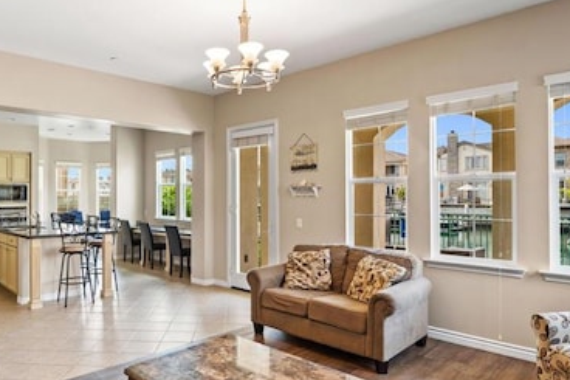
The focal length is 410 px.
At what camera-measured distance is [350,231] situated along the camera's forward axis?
5.10 meters

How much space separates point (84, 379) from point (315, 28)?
12.1 feet

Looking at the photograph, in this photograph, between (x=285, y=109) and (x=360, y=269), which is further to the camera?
(x=285, y=109)

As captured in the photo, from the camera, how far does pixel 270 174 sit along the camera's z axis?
581cm

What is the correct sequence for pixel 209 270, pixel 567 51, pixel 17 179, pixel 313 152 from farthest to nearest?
pixel 17 179, pixel 209 270, pixel 313 152, pixel 567 51

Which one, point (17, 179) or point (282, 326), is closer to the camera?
point (282, 326)

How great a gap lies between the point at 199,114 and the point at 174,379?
482 centimetres

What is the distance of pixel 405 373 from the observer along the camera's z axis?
3.51 m

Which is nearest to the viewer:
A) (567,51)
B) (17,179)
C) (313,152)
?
(567,51)

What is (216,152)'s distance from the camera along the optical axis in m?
6.47

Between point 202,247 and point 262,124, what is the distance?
84.4 inches

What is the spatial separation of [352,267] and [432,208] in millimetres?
1021

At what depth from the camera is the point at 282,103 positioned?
5.66 metres

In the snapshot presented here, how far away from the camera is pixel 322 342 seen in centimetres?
376

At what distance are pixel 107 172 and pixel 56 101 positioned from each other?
6239 mm

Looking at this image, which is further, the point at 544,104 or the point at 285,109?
the point at 285,109

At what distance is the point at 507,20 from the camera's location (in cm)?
407

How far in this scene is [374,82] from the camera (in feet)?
15.9

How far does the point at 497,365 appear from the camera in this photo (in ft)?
12.4

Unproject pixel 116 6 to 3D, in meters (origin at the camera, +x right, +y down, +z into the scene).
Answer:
(-1.45, -1.57, 3.35)

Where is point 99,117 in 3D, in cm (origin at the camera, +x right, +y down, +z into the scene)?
(-239, -93, 495)

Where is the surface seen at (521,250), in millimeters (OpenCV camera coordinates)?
(2005, 530, 4024)

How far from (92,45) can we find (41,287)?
309cm
